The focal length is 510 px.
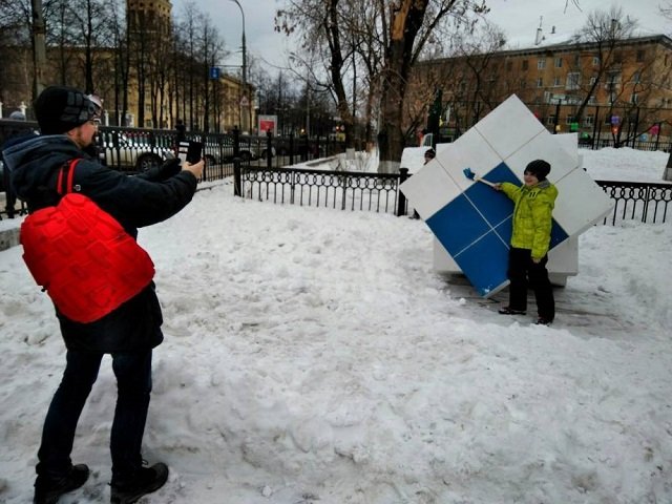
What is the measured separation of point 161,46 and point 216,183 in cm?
2773

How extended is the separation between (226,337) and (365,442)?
5.65 feet

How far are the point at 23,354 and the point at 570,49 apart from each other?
7962 cm

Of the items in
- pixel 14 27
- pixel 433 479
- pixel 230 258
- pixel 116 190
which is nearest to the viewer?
pixel 116 190

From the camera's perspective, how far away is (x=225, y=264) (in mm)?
6273

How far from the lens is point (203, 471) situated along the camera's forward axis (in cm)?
273

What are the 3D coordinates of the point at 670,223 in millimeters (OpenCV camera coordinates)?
(6019, -520, 9211)

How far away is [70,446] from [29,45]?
31.2 m

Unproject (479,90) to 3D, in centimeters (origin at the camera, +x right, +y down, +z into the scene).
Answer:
(1025, -1152, 3659)

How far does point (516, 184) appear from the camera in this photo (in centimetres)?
535

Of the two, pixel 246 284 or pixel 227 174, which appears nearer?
pixel 246 284

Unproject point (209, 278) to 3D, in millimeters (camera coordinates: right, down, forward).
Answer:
(-1417, 300, 5730)

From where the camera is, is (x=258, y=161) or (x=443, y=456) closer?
(x=443, y=456)

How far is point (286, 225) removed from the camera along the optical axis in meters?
8.30

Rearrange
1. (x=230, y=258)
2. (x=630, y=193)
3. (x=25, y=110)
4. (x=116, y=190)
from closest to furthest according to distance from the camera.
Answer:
(x=116, y=190) → (x=230, y=258) → (x=630, y=193) → (x=25, y=110)

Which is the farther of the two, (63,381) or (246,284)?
(246,284)

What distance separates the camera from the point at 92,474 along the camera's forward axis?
261cm

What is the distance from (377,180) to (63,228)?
351 inches

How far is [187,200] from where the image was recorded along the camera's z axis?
7.46 ft

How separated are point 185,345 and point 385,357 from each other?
1538 millimetres

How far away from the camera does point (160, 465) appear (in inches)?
104

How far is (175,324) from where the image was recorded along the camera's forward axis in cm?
436

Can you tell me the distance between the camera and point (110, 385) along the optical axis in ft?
10.6
